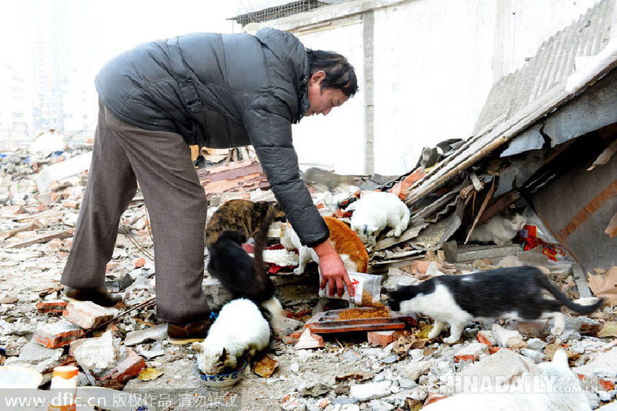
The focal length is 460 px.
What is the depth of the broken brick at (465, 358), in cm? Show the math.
Edges: (453, 358), (475, 357)
True size ~ 12.3 cm
Size in pixels = sqrt((475 - 453)**2 + (358 - 357)**2) = 22 px
Depth = focal length * true size / size in pixels = 460 * 12.3 / 22 = 257.2 cm
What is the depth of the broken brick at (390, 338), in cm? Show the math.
Edges: (367, 336), (409, 334)
True size ~ 28.7 cm
Size in pixels = sqrt((409 - 367)**2 + (336 - 334)**2) = 42 px
Depth = focal length * true size / size in pixels = 460 * 28.7 / 42 = 314.3 cm
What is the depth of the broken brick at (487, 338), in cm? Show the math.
Edges: (476, 338), (494, 338)
True size ~ 10.9 cm
Size in pixels = 494 - 476 = 18 px
Depth = focal length * true size / size in pixels = 460 * 10.9 / 18 = 278.6 cm
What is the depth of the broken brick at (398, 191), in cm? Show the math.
Edges: (390, 188), (406, 197)
True size ~ 21.2 cm
Size in pixels = sqrt((406 - 390)**2 + (197 - 188)**2) = 18 px
Depth = focal length * true size / size in pixels = 460 * 21.2 / 18 = 541.8 cm
